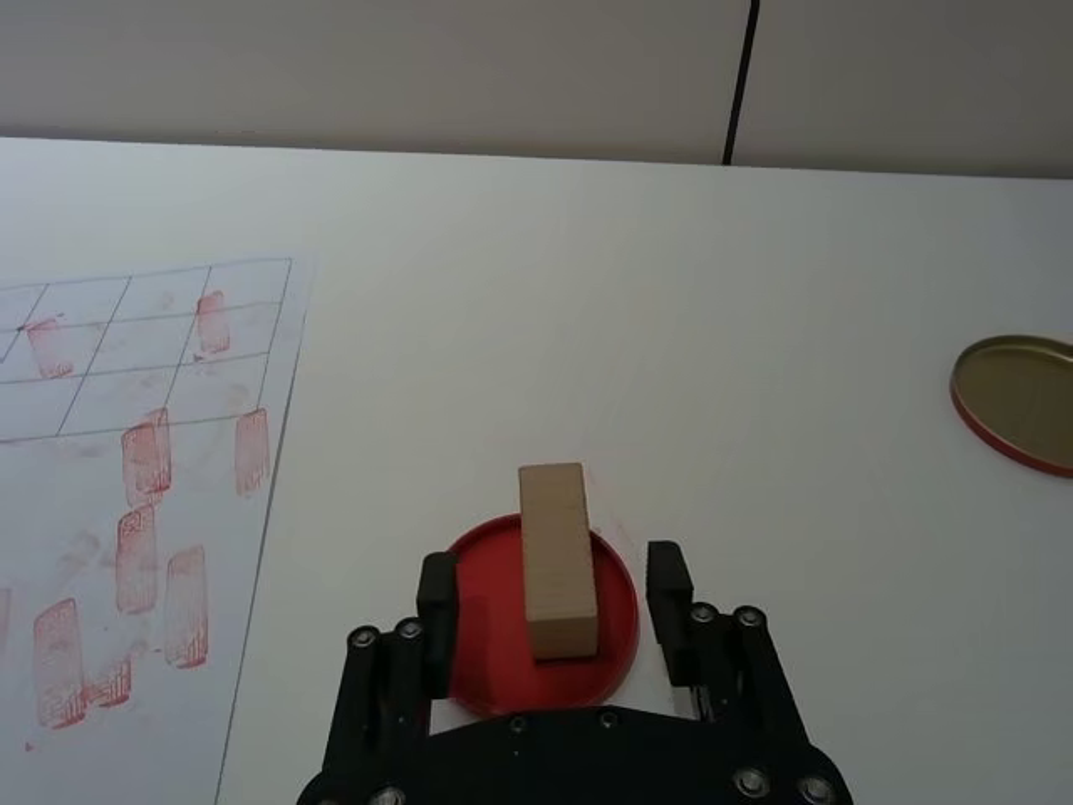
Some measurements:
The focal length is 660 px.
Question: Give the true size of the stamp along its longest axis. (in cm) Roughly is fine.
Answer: approx. 5 cm

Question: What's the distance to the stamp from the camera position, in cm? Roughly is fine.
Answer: approx. 17 cm

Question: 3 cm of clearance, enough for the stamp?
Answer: yep

